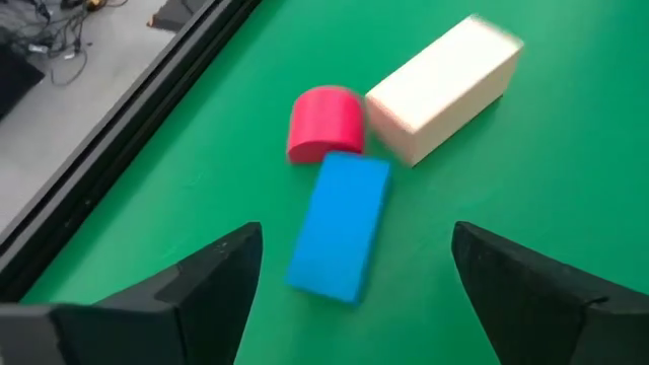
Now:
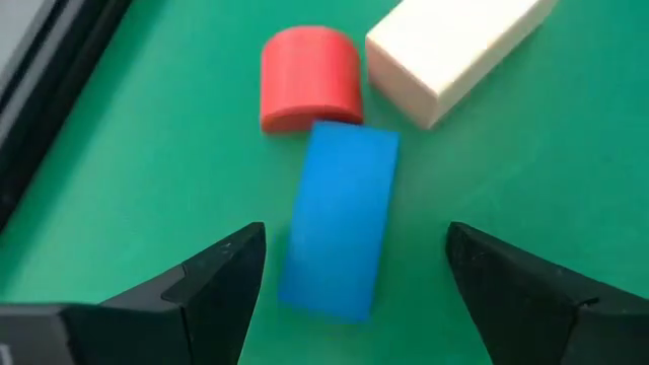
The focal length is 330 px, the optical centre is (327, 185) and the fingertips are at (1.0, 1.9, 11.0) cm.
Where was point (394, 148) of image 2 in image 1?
[386, 173]
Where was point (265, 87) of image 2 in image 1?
[293, 127]
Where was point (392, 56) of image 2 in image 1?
[384, 104]
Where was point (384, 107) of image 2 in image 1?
[381, 148]
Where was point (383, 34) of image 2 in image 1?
[380, 90]
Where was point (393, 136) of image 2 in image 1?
[385, 164]
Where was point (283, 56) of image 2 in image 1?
[308, 106]
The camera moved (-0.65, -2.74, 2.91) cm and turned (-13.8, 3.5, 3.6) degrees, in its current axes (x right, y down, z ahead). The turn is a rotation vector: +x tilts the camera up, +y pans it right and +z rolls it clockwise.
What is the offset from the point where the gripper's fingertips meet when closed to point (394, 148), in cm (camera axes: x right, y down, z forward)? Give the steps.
Same point in image 1: (386, 173)
Lens distortion: small
Corrected for the turn = (386, 173) rotated by (13.8, -3.5, -3.6) degrees = (364, 88)
Disparity in y = 88 - 148 = -60 px
Pixels from centre = 88 - 185 = -97 px
Depth = (focal length × move down - pixels from centre × move ahead) / disparity = (330 × (-2.74) - (-97) × 2.91) / (-60) = (-904.2 - (-282.27)) / (-60) = -621.93 / (-60) = 10.4 cm
Right of the camera = (x - centre x) × depth / focal length = (394 - 327) × 10.4 / 330 = 2.1 cm
Down from the camera = (y - centre y) × depth / focal length = (148 - 185) × 10.4 / 330 = -1.2 cm
Offset = (right, down, depth) - fingertips = (2.1, -1.2, 10.4) - (1.0, 1.9, 11.0) = (1.1, -3.1, -0.6) cm
Is that point where the fingertips would close? no
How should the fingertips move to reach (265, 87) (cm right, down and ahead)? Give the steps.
Same point in image 1: (293, 127)
Lens distortion: small
Corrected for the turn = (293, 127) rotated by (13.8, -3.5, -3.6) degrees = (262, 42)
Disparity in y = 42 - 87 = -45 px
Pixels from centre = 42 - 185 = -143 px
Depth = (focal length × move down - pixels from centre × move ahead) / disparity = (330 × (-2.74) - (-143) × 2.91) / (-45) = (-904.2 - (-416.13)) / (-45) = -488.07 / (-45) = 10.8 cm
Right of the camera = (x - centre x) × depth / focal length = (265 - 327) × 10.8 / 330 = -2.0 cm
Down from the camera = (y - centre y) × depth / focal length = (87 - 185) × 10.8 / 330 = -3.2 cm
Offset = (right, down, depth) - fingertips = (-2.0, -3.2, 10.8) - (1.0, 1.9, 11.0) = (-3.0, -5.1, -0.2) cm
Is that point where the fingertips would close? no
